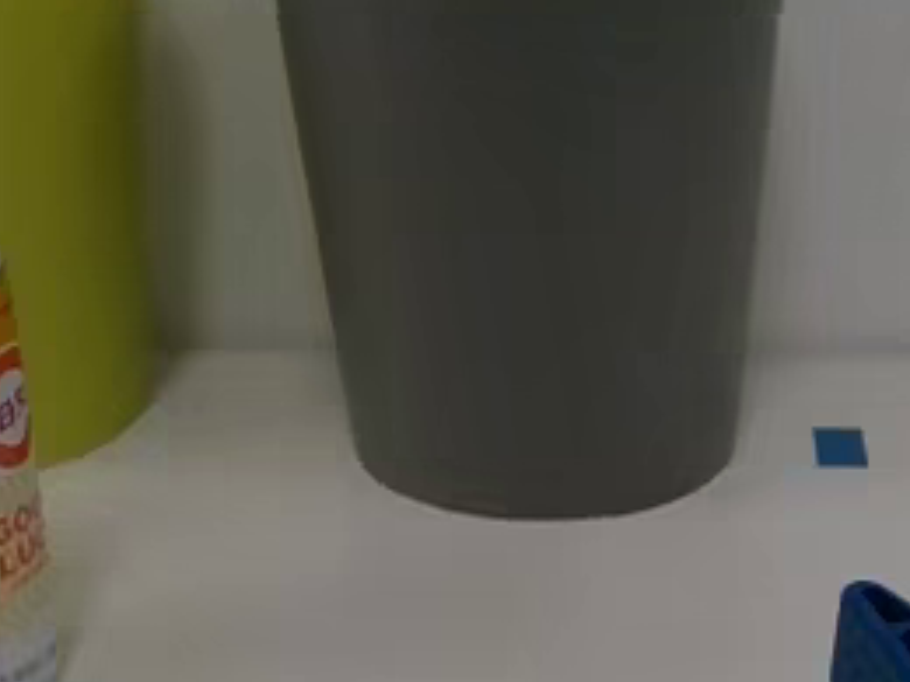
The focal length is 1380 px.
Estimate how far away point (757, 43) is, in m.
0.477
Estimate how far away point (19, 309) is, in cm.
55.5
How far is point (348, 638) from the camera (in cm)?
43.5
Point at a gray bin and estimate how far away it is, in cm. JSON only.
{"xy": [537, 187], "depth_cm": 46.1}
